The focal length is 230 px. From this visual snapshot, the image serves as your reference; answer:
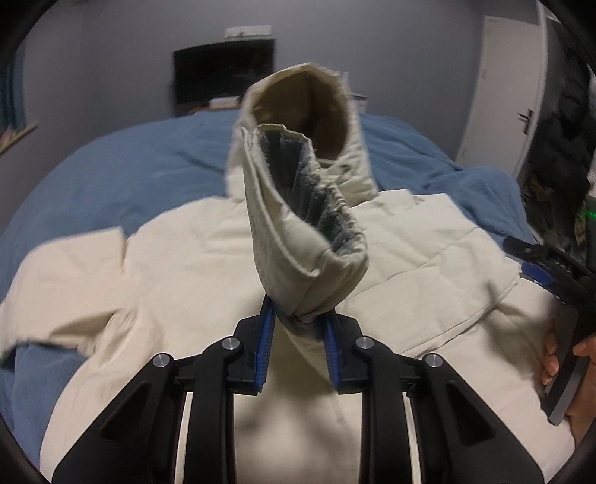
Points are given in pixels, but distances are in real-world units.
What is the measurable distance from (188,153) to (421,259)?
1.867ft

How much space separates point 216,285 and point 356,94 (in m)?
1.760

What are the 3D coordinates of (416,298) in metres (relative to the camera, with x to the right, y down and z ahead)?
(0.137, 0.062, 0.239)

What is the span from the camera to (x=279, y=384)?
178 mm

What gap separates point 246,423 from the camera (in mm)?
134

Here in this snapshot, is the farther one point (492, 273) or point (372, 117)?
point (372, 117)

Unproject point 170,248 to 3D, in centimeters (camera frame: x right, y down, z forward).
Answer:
(-17.7, 0.4, 28.5)

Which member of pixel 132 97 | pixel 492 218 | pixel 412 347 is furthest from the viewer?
pixel 132 97

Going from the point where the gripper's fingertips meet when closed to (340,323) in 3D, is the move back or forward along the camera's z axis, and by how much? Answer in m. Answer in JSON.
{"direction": "back", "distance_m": 0.044}

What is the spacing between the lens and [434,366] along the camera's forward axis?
0.189 feet

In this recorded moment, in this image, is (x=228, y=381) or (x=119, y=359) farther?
(x=119, y=359)

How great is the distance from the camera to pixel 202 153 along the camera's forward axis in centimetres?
51.7

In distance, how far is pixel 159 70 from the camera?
3.647 ft

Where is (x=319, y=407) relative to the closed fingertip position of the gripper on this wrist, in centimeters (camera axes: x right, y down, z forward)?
(1.8, 10.7, 3.4)

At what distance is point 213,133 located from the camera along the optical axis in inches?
24.40

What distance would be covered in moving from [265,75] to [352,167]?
1.430 m

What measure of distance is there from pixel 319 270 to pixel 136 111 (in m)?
2.092

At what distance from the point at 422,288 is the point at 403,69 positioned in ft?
6.450

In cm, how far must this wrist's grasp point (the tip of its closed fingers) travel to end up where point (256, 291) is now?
13.9

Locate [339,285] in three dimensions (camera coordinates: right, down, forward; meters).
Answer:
(0.014, 0.014, 0.079)

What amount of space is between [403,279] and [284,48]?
1.702m

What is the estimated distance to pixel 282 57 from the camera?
3.996ft

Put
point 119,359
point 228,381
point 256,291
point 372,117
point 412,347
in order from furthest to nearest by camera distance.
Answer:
point 372,117 > point 256,291 > point 412,347 > point 119,359 > point 228,381

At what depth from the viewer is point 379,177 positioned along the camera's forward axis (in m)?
0.485

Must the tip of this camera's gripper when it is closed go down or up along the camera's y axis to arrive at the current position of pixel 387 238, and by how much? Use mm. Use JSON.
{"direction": "up", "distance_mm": 45}

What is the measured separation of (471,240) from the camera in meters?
0.267
